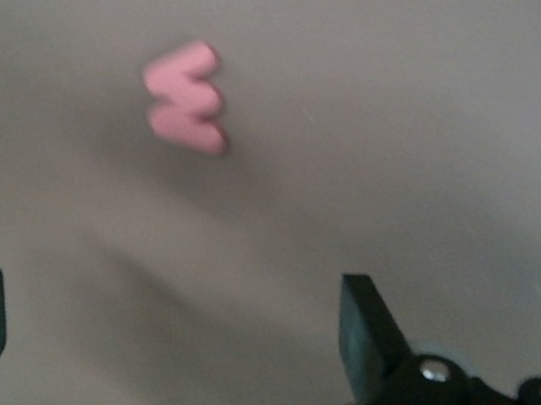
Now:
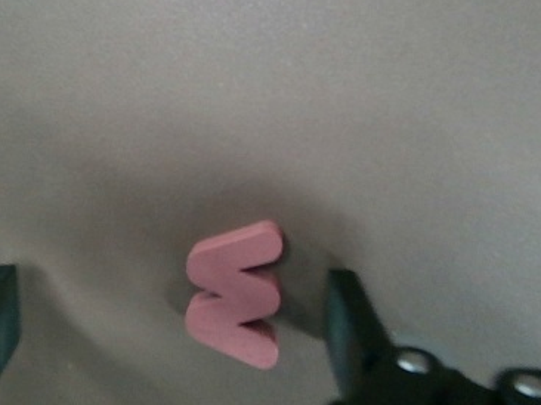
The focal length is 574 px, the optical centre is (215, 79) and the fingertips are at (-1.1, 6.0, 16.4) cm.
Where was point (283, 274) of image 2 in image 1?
[222, 83]
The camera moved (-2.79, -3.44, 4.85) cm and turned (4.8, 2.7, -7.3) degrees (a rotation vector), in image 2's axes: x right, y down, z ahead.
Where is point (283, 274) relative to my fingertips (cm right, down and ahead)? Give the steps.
In image 1: (222, 83)
Lens distortion: small
With the camera's turn undone = (222, 83) rotated by (-4.8, -2.7, 7.3) degrees = (191, 130)
Shift in y = 130 - 274 = -144 px
Pixels from centre = 130 - 79 = 51 px
Depth = (focal length × move down - pixels from centre × move ahead) / shift = (574 × (-3.44) - 51 × 4.85) / (-144) = (-1974.56 - 247.35) / (-144) = -2221.91 / (-144) = 15.4 cm
Right of the camera = (x - centre x) × depth / focal length = (283 - 215) × 15.4 / 574 = 1.8 cm
Down from the camera = (y - centre y) × depth / focal length = (274 - 79) × 15.4 / 574 = 5.2 cm
From the fingertips = (right, down, depth) - fingertips = (1.8, 5.2, 15.4) - (-1.1, 6.0, 16.4) = (2.9, -0.8, -1.0) cm
Between the fingers? maybe
